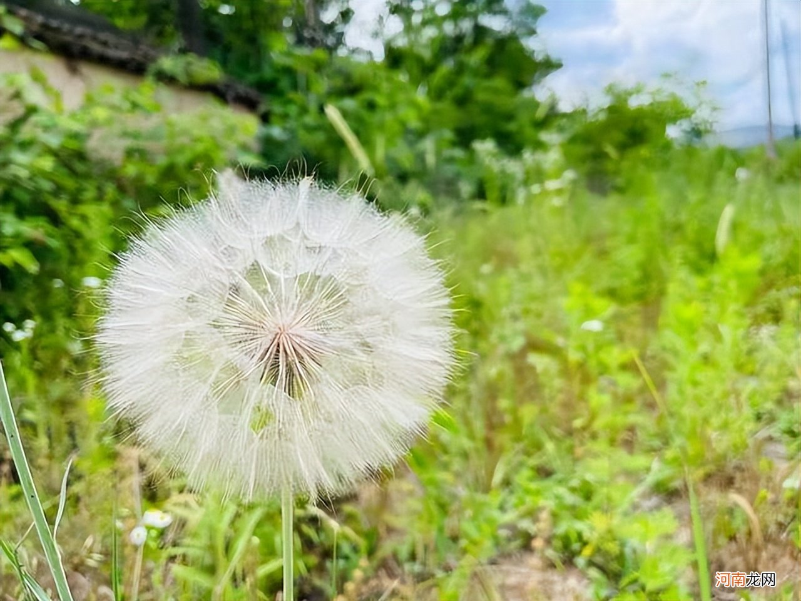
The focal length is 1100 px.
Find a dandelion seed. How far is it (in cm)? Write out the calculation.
Pixel: (277, 338)
Endpoints: (99, 343), (450, 333)
Size in the image = sqrt((450 - 99)**2 + (343 - 333)**2) = 351 px
True size ~ 8.4 cm
Depth = focal length * true size / size in the image = 1100 * 8.4 / 351 = 26.3 cm
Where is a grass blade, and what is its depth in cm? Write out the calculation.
Pixel: (62, 496)
Endpoints: (54, 539), (73, 452)
Size in the image = sqrt((73 - 54)**2 + (539 - 452)**2) = 89 px
True size ~ 2.0 cm
Depth = focal length * true size / size in the image = 1100 * 2.0 / 89 = 24.7 cm
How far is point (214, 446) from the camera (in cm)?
25.5
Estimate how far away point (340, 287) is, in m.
0.265
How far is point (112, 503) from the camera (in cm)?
33.5
